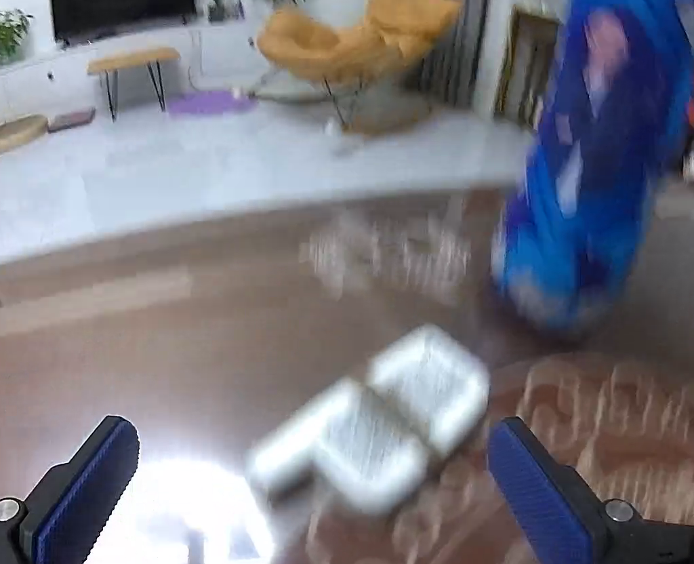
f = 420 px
1. From where the camera stands, is the surface at [293, 281] or the surface at [371, 350] closer?
surface at [371, 350]
2. Is the tall blue-and-white container @ [606, 136] farther from the camera than the surface at [260, 127]?
No.
3. How far back from the lens is the surface at [215, 109]? In centimeters, please.
200.3
4. Tell me the distance from the camera to the surface at [19, 360]. In centimeters, please.
17.3
5. How far does the camera sit from the surface at [576, 405]? In centimeters, please.
19.4
6. How far away from the viewer does the surface at [606, 134] sit? In centimeters, please.
17.1
